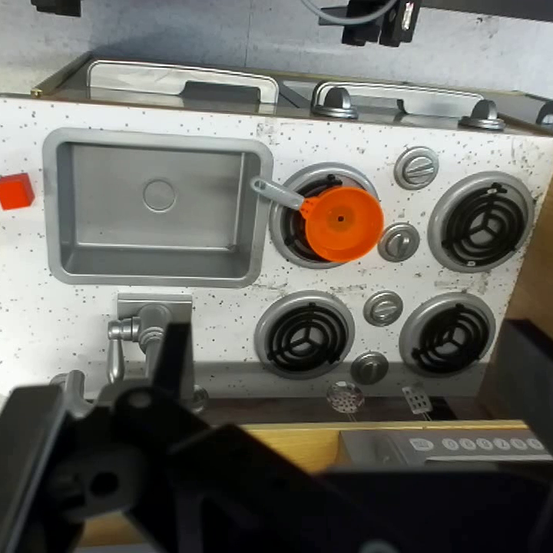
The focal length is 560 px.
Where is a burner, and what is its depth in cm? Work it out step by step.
Position in the image: (305, 329)
Endpoints: (256, 349), (352, 321)
Span in pixels = √((352 − 256)² + (349 − 321)²) = 100 px
Physical span ≈ 12.9 cm
Distance = focal length × physical span / span in pixels = 560 × 12.9 / 100 = 72.2 cm
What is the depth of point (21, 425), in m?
0.103
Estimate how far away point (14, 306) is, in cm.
67.7
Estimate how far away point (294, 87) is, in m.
0.752
